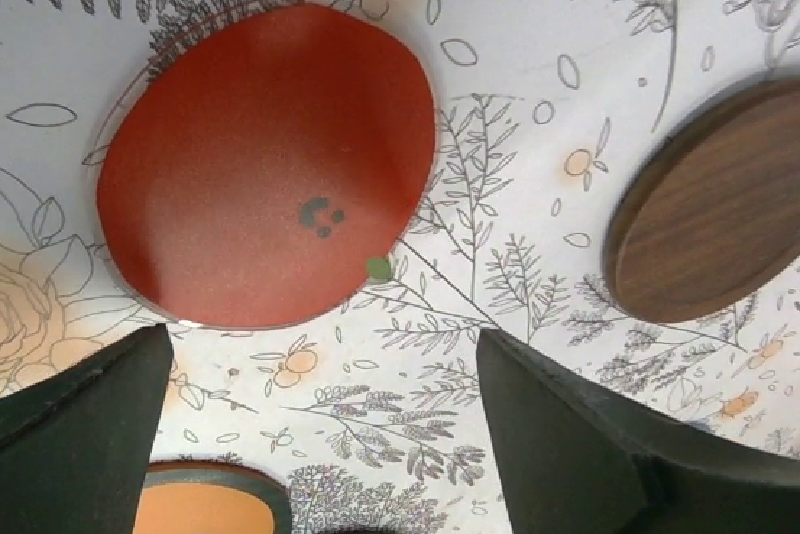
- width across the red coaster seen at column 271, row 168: 8 cm
